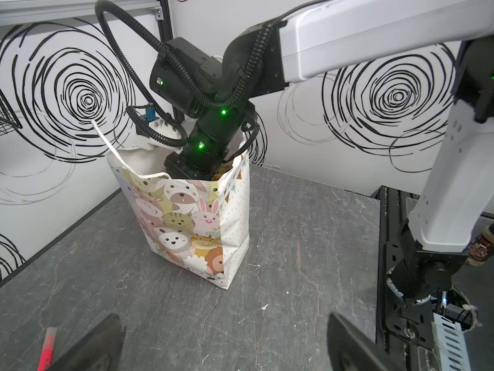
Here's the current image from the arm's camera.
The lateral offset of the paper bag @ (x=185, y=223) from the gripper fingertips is 6.3 centimetres left.
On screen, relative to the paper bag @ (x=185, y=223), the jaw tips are lower.
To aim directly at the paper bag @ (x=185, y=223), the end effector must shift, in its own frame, down.
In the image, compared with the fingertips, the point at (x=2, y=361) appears lower.
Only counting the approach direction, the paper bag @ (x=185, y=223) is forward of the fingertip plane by 22.7 centimetres.
